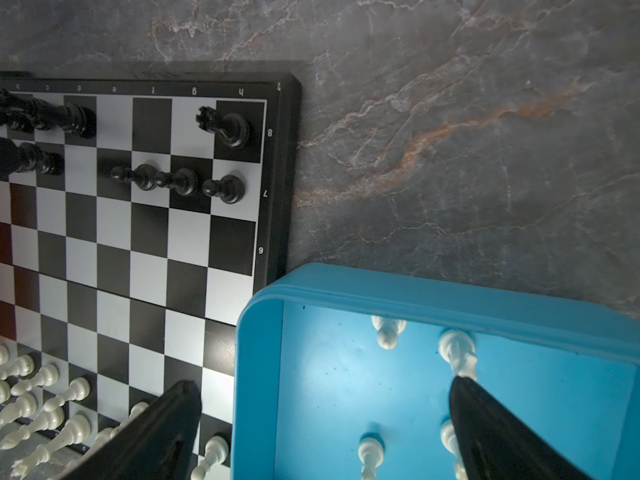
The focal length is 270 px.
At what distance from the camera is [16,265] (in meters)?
0.226

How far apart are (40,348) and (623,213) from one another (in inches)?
15.80

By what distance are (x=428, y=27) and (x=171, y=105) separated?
0.153 m

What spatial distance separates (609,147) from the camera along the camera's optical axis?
0.123 m

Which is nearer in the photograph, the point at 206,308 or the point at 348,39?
the point at 348,39

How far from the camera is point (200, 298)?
17.6 centimetres

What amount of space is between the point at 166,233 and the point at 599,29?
0.250 m

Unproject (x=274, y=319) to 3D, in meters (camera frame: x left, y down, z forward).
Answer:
(0.027, 0.044, 0.160)

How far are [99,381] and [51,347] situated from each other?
5.4 cm

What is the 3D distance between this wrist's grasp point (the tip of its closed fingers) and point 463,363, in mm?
74

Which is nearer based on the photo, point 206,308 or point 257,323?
point 257,323

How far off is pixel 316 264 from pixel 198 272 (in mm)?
77

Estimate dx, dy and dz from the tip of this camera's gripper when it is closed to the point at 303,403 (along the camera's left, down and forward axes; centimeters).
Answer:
(1.1, 5.2, 8.4)

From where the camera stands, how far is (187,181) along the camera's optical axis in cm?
16.0

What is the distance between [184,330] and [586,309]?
0.223 m

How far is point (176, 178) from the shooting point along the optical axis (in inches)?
6.14

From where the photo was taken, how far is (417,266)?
15.3 cm

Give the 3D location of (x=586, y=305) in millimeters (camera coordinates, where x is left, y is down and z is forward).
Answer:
(-126, 29, 125)

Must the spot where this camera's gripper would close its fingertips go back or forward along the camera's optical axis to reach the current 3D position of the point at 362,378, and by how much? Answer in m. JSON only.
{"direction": "forward", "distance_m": 0.072}

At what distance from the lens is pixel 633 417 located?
12.6cm

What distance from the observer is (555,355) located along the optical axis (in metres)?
0.136

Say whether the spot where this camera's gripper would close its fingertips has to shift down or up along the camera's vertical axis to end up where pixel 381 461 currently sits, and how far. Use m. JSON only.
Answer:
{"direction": "down", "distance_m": 0.074}

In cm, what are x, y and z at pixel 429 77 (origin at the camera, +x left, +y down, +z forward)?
(-5.8, -8.1, 14.1)

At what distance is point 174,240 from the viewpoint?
0.582ft

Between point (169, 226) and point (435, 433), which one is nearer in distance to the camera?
point (435, 433)
